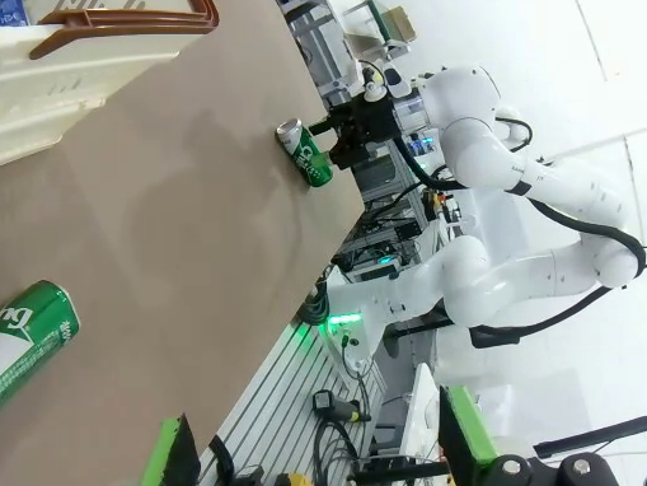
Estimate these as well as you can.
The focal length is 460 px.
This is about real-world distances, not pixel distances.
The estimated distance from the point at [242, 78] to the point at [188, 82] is 16.8 centimeters.
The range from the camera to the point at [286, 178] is 81.2 centimeters.
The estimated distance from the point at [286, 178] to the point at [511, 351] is 347.3 centimeters.
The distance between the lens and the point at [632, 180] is 371.2 centimeters.
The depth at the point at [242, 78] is 76.5 centimeters.
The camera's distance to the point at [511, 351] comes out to 366.7 centimeters.
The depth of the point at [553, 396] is 124.4 centimeters.
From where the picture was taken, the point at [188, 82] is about 61.5 centimeters away.
